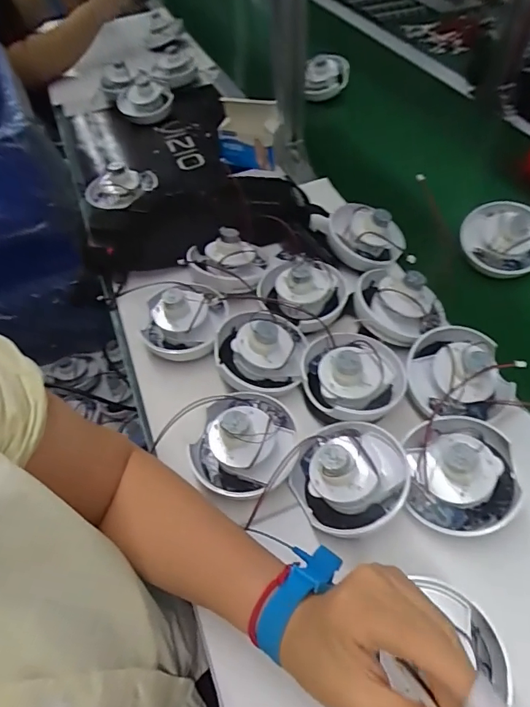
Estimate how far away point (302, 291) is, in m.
0.520
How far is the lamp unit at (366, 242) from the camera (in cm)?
59.5
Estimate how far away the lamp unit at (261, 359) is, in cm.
49.2
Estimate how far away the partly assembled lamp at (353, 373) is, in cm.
46.9
